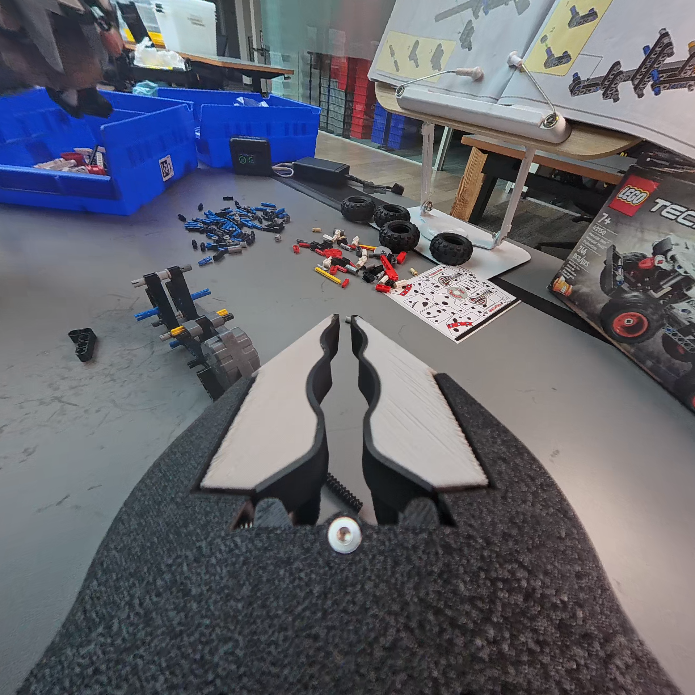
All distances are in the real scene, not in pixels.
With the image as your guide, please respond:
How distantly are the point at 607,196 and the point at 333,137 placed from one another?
4.455 metres

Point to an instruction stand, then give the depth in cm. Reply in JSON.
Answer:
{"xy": [481, 112], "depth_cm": 30.6}

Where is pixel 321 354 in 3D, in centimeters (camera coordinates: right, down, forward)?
(-0.9, 0.2, 10.5)

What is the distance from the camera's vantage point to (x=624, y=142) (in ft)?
0.840

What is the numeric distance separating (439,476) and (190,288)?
313 millimetres

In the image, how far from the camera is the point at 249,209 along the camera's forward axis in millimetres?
449

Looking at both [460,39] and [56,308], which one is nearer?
[56,308]

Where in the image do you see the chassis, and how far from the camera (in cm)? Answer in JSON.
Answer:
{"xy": [195, 323], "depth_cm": 19.8}

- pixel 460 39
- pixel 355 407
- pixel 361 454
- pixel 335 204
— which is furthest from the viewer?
pixel 335 204

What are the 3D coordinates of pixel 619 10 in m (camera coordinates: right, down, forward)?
(0.228, -0.283, 0.245)

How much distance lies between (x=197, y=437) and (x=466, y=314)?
11.92 inches

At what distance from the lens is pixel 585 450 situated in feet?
0.693

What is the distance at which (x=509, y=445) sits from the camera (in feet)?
0.239

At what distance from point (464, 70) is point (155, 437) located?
1.503ft

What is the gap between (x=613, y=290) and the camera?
0.297 metres

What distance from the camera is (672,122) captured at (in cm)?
23.5

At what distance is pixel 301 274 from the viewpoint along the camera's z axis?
1.127ft

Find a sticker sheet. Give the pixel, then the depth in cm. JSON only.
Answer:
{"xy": [451, 300], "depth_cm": 33.6}

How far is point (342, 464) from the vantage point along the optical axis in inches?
7.33

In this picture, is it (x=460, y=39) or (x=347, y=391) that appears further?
(x=460, y=39)
